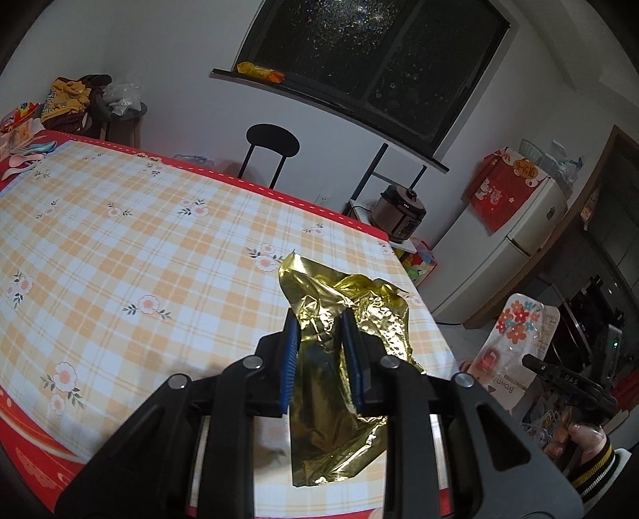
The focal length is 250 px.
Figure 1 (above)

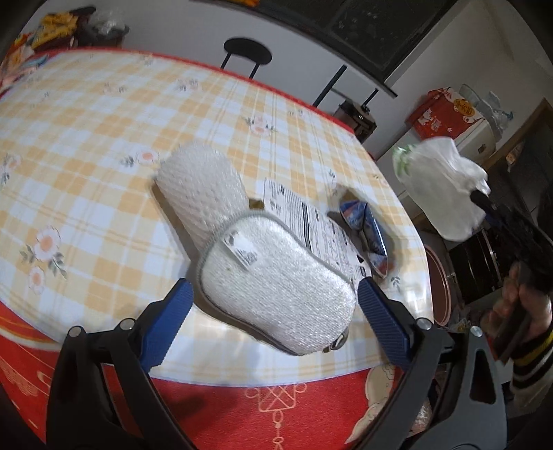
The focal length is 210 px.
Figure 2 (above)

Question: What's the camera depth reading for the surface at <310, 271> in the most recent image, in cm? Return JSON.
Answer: {"estimate_cm": 17.6}

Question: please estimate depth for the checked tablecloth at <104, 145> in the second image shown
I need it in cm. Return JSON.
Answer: {"estimate_cm": 19.6}

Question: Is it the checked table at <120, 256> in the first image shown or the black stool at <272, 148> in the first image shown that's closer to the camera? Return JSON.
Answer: {"estimate": "checked table"}

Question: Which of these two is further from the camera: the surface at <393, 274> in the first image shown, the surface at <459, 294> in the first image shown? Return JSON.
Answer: {"estimate": "surface at <459, 294> in the first image shown"}

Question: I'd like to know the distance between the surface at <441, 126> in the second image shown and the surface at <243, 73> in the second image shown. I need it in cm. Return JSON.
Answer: {"estimate_cm": 148.1}

